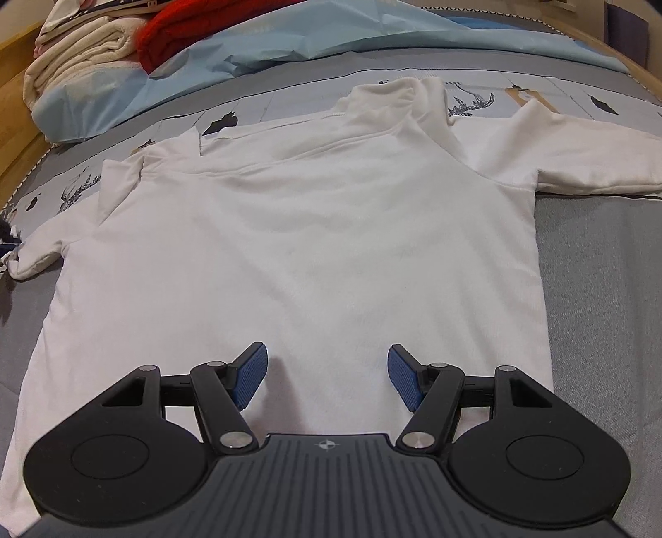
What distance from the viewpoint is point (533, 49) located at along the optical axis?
1.406ft

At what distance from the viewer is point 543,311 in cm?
15.8

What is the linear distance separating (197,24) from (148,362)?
0.77 m

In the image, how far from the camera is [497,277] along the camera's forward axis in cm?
17.7

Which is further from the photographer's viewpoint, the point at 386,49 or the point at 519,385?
the point at 386,49

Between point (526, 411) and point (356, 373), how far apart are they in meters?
0.11

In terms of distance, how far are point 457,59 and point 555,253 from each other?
1.484ft

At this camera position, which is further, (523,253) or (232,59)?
(232,59)

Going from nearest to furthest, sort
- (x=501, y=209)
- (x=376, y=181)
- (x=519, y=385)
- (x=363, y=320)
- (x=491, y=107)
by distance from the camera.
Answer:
(x=519, y=385), (x=363, y=320), (x=501, y=209), (x=376, y=181), (x=491, y=107)

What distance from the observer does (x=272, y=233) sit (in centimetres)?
23.1

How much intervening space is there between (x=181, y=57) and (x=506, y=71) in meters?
0.74

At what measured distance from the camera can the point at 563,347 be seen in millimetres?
144

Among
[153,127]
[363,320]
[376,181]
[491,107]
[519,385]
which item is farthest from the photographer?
[153,127]

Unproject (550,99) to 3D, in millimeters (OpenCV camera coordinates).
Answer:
(330, -259, 309)

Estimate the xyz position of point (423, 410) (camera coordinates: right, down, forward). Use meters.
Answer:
(0.024, 0.033, 0.068)

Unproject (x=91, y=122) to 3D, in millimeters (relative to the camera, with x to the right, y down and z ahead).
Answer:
(-685, -447, 628)

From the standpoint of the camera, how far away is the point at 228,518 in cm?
3.6

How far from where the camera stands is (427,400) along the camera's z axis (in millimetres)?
72

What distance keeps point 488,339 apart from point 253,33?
0.73 metres

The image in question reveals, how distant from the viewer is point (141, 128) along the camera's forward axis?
0.52 m

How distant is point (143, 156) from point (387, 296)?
0.39 m

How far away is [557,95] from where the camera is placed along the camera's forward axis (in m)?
0.31

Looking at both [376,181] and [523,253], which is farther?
[376,181]
